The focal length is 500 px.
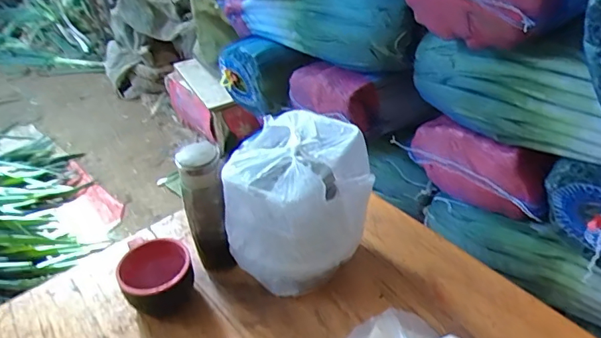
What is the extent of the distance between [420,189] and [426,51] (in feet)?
1.083

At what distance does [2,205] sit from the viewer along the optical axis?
152.6 centimetres

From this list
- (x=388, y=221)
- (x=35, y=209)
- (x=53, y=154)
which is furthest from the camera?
(x=53, y=154)

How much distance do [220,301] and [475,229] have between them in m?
0.622

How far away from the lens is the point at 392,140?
1.131 metres

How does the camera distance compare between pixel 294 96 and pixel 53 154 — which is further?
pixel 53 154

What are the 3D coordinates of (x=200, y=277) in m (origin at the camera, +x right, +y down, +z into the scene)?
(-0.143, 0.155, 0.709)

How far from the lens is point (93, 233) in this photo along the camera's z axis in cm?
158.1

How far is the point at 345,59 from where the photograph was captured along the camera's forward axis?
1.144 metres

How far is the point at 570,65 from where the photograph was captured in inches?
32.71

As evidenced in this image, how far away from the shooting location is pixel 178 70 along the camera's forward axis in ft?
6.512

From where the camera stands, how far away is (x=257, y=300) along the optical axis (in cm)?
67.6

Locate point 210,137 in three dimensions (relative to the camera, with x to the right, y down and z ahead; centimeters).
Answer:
(-32.2, -11.3, 177.7)

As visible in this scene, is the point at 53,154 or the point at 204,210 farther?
the point at 53,154

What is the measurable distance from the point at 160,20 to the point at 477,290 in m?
1.852

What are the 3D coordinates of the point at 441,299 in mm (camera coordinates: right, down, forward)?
(190, 177, 669)

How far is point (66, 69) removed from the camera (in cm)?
256.3

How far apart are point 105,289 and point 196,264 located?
0.434ft

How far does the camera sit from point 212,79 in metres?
1.781

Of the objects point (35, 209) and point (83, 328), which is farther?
point (35, 209)

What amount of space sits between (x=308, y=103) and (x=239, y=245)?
70.6cm

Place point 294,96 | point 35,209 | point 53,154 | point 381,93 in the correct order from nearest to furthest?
point 381,93 → point 294,96 → point 35,209 → point 53,154

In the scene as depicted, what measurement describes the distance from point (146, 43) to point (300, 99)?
113.0cm
